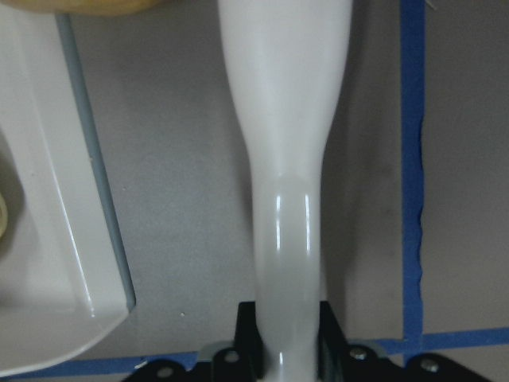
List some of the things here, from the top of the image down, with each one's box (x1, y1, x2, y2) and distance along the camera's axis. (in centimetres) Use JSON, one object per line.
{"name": "blue tape", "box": [400, 0, 425, 350], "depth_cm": 14.7}
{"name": "white tray", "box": [0, 4, 134, 376], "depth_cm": 18.6}
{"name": "yellow object", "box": [0, 194, 8, 237], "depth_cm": 16.5}
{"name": "blue tape", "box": [423, 328, 509, 352], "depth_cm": 18.6}
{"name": "blue tape", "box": [375, 339, 413, 355], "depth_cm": 19.0}
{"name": "blue tape", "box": [10, 353, 197, 380], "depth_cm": 19.9}

